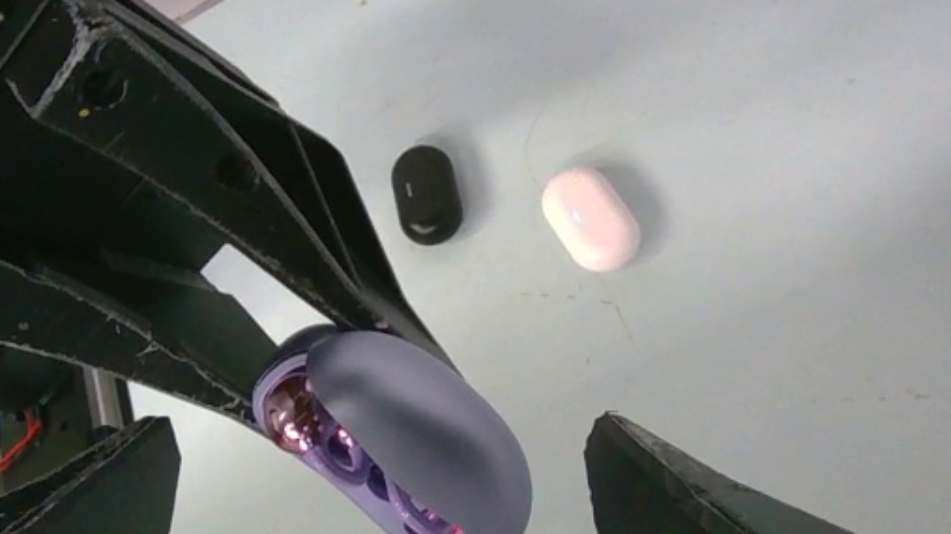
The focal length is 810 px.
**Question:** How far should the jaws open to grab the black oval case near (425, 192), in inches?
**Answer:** 1.5 inches

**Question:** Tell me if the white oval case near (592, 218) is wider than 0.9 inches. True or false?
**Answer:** true

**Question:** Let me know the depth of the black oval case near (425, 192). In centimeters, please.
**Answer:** 48.6 centimeters

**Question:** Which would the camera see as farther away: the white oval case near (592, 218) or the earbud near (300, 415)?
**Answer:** the white oval case

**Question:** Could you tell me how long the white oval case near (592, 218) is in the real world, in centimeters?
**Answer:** 6.6 centimeters

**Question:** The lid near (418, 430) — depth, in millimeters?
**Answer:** 156 millimeters

